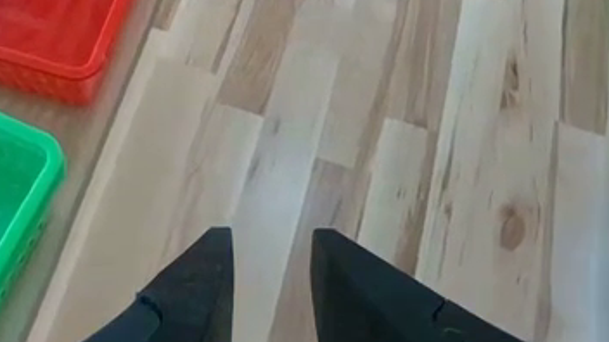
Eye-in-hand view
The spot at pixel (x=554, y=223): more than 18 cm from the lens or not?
Yes.

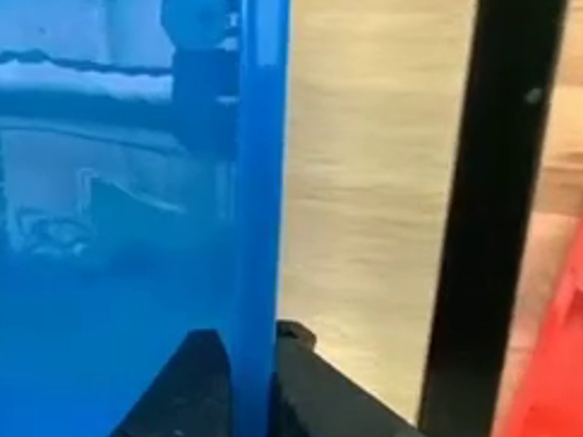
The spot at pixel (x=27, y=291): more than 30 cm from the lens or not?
No.

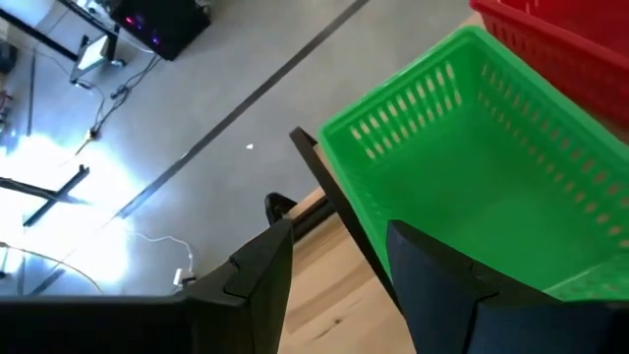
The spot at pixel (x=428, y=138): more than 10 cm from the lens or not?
Yes.

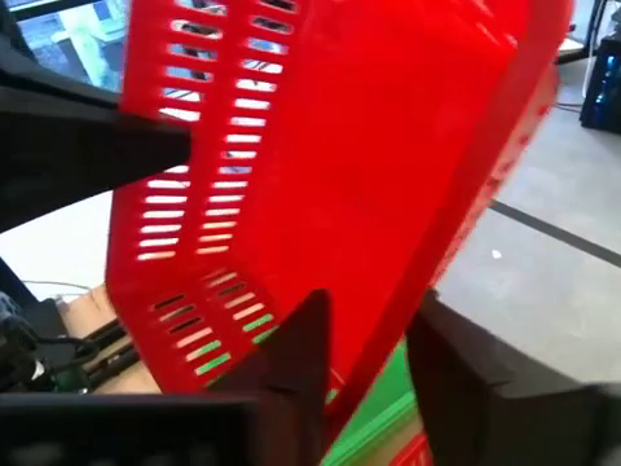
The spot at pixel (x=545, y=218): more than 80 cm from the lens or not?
Yes.

